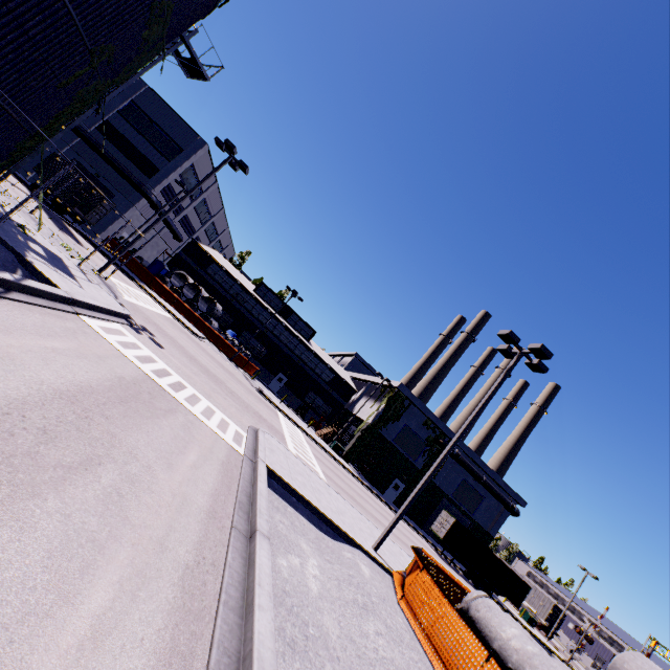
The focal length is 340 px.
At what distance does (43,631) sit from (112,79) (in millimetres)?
17174

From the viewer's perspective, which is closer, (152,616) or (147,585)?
(152,616)

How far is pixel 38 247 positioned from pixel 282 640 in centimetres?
1429

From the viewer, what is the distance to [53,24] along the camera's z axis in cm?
915

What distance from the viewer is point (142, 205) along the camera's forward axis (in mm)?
34875

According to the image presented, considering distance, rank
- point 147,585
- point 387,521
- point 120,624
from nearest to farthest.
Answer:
1. point 120,624
2. point 147,585
3. point 387,521

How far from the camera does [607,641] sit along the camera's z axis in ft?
202

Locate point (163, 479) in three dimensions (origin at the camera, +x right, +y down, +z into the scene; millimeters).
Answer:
(-3012, 2551, 5895)

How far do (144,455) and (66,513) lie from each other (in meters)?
2.39

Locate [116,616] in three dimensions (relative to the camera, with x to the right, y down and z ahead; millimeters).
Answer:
(-2091, 2693, 3209)

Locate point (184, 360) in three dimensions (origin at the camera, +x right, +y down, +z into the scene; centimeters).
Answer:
(-751, 128, 1675)

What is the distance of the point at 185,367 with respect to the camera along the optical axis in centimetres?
1544

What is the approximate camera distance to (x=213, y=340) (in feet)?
115

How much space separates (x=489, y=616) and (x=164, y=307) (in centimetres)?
2990

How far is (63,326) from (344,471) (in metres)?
26.8

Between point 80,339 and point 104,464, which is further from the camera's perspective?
point 80,339

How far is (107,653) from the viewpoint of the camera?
2.87 m

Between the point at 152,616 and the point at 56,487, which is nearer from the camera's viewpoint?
the point at 152,616

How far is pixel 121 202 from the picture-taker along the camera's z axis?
3341 cm

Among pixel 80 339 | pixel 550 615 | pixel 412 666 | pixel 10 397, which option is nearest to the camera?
pixel 10 397

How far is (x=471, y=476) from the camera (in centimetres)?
4041

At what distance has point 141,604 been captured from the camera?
3.52 meters

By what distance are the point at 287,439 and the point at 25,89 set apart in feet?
60.8
